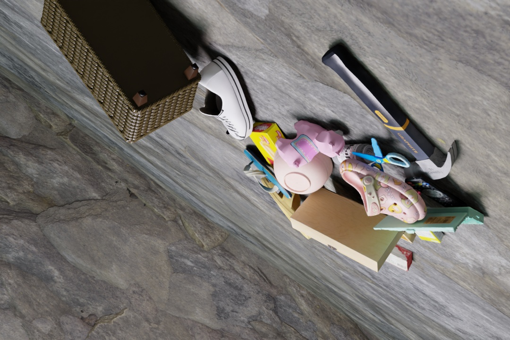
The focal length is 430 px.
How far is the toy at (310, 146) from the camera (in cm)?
94.4
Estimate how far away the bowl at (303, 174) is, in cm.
106.9
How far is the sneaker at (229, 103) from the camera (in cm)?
102.8
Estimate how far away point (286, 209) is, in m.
1.37
